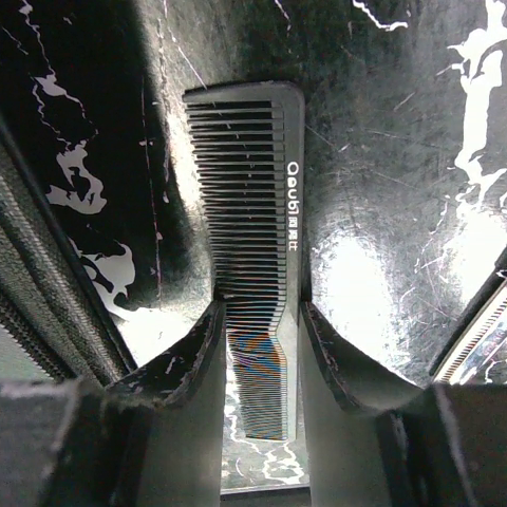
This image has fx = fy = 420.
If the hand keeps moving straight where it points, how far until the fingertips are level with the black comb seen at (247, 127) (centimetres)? The black comb seen at (247, 127): 1.1 cm.
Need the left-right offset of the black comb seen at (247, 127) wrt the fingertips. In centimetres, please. It's 0.4 cm to the left.
